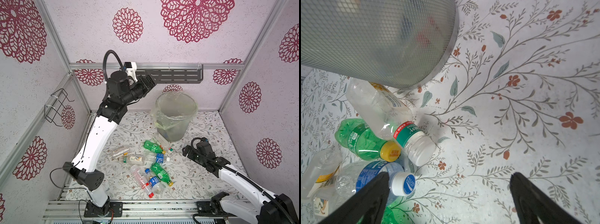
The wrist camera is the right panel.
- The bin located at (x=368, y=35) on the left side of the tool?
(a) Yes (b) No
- a
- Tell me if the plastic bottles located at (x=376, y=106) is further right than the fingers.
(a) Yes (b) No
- b
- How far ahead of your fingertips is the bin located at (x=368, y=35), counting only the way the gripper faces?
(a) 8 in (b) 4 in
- b
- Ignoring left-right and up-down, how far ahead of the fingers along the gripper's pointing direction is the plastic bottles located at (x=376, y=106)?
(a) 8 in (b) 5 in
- b
